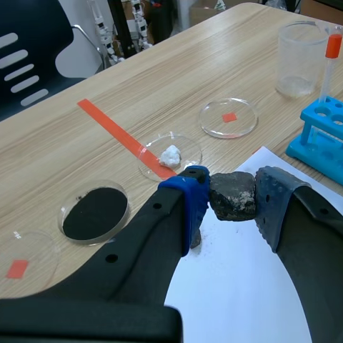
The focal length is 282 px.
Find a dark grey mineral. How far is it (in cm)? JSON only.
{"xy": [231, 192], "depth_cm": 13.6}
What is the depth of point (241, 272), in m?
0.290
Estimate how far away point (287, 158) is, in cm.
38.4
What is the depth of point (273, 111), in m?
0.450
